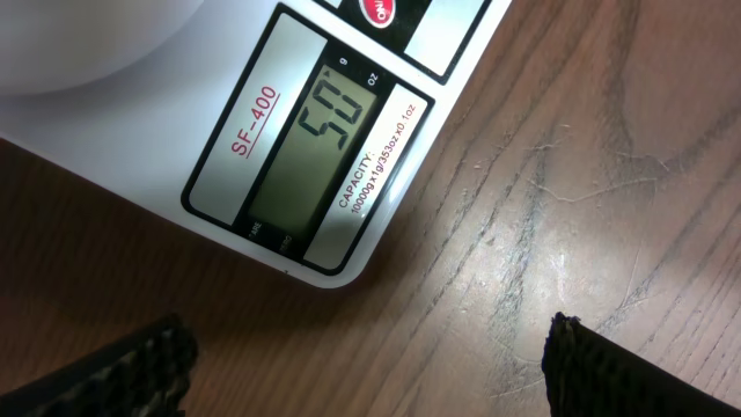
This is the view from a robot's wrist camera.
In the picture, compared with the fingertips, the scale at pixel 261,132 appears higher.
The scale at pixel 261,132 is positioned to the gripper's left.
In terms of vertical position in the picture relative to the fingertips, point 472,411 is further down.
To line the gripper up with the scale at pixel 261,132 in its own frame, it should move 0.034 m to the left and 0.042 m up.
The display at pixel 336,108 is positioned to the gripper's left.
